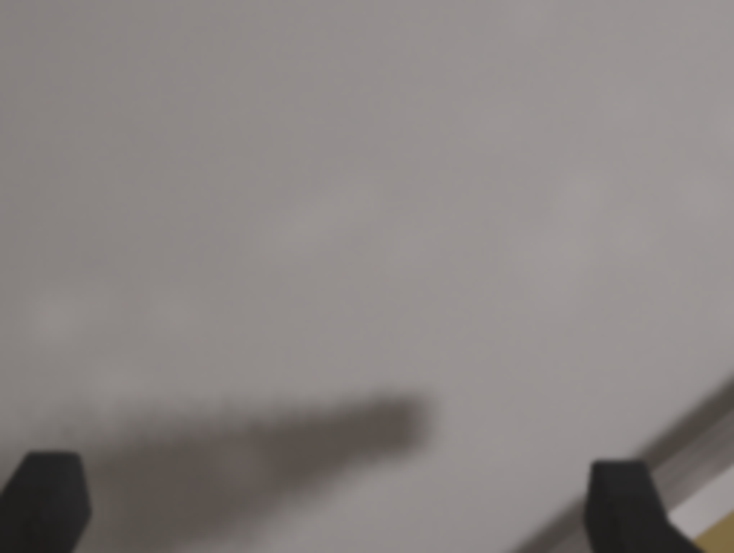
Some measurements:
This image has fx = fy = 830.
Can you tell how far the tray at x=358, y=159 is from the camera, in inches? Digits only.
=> 5.1
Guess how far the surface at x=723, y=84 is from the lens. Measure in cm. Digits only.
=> 12.0
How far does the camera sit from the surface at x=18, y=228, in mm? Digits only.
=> 140
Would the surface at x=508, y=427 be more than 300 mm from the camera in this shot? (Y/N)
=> N.
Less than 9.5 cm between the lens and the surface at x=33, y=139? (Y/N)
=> N.
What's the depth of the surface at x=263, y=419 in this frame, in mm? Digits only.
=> 153
